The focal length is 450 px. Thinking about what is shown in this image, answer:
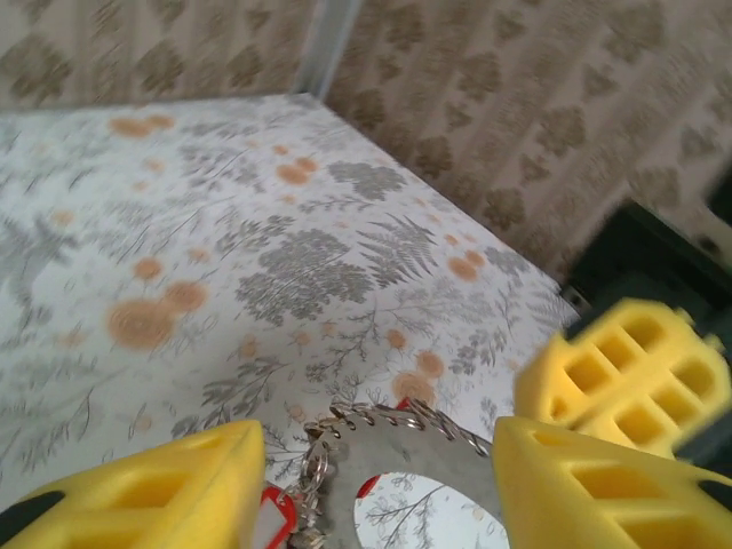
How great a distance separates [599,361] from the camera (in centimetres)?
13.7

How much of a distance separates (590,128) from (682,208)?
0.154 metres

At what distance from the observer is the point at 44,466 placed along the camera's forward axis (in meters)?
0.236

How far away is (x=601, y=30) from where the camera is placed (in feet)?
1.785

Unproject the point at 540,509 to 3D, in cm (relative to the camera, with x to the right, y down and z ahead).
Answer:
(2.6, 3.6, 6.7)

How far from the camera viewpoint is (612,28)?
1.764 ft

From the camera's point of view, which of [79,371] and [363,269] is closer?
[79,371]

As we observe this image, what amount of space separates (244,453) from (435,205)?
23.38 inches

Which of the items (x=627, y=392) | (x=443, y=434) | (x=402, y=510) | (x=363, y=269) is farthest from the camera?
(x=363, y=269)

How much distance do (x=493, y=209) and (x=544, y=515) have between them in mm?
668

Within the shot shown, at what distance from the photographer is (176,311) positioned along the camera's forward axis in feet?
1.112

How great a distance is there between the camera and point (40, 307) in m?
0.297

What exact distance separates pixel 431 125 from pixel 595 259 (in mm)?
572

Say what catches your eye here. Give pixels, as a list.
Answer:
- grey toothed keyring [418,455]

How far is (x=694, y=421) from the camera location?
4.96 inches

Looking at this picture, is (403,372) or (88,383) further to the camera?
(403,372)

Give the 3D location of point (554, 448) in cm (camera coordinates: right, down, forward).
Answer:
(3.1, 2.9, 7.4)

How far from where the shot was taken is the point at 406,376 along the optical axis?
15.28 inches
